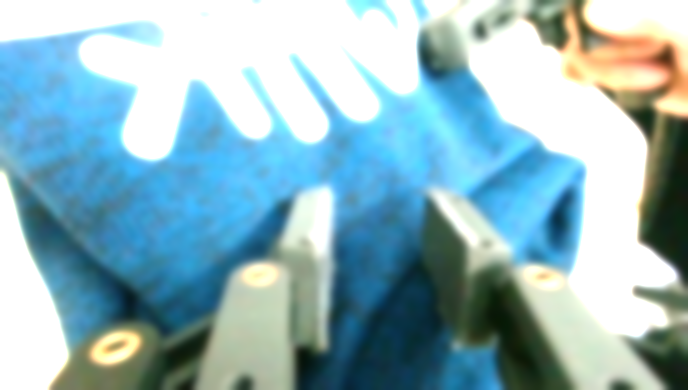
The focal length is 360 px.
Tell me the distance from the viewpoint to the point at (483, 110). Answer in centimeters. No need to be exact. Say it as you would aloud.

Nineteen centimetres

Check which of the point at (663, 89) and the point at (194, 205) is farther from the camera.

The point at (663, 89)

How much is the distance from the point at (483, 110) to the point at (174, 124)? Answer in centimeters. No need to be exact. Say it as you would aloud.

Fifteen centimetres

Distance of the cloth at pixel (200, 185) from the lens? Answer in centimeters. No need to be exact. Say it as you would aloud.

Nine centimetres

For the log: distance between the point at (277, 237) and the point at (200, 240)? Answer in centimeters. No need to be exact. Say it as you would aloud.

Two centimetres

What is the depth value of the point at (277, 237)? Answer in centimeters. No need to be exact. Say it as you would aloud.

Nine centimetres

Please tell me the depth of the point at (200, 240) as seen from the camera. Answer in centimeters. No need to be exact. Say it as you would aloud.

Nine centimetres

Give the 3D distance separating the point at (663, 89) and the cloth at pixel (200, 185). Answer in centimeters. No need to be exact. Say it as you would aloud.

Twenty-seven centimetres

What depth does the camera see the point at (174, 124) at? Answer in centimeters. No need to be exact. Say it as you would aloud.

Nine centimetres

